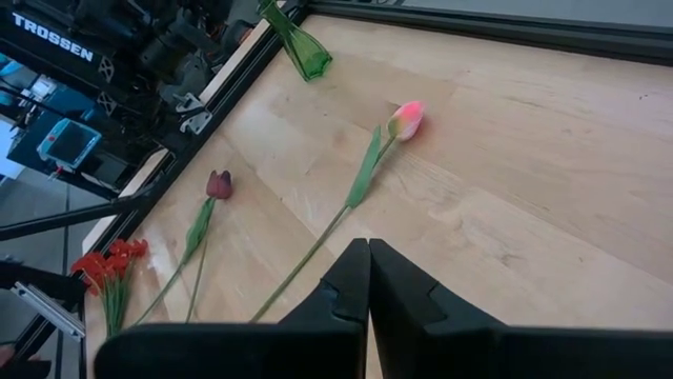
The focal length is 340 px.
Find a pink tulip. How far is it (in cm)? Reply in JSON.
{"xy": [407, 116], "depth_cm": 36.4}
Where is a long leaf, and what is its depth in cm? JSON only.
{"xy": [363, 179], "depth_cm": 39.0}
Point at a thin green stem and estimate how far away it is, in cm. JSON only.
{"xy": [271, 299], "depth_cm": 39.2}
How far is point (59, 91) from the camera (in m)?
2.091
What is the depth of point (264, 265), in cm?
42.4
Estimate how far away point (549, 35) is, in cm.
33.0
